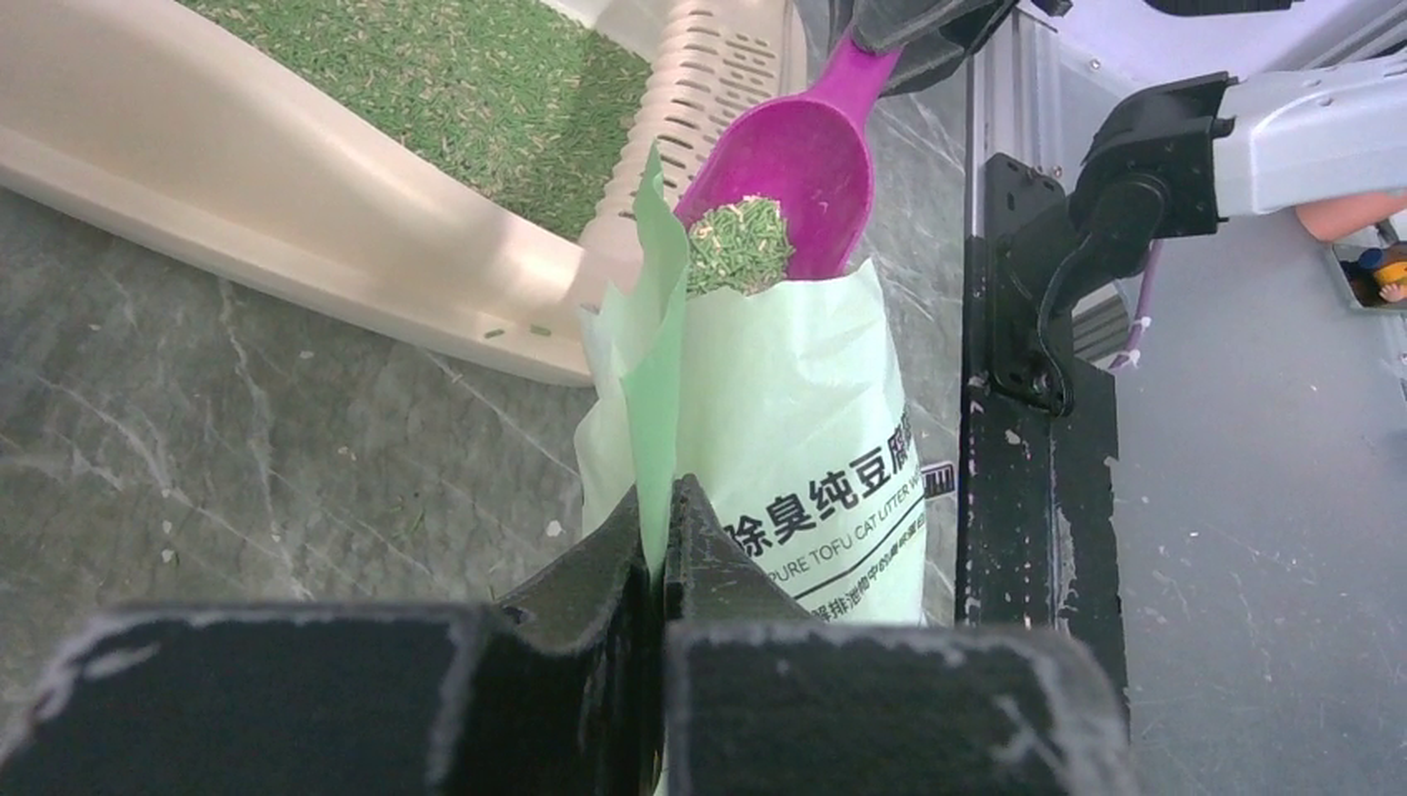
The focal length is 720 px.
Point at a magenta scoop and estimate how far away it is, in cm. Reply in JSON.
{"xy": [788, 156], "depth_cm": 25.3}
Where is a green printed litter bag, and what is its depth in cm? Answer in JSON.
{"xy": [788, 435], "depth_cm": 19.4}
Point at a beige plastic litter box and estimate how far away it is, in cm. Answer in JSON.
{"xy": [173, 140], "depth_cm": 21.1}
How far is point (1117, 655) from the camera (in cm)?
41.7
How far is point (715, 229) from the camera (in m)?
0.25
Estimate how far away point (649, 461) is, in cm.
11.1
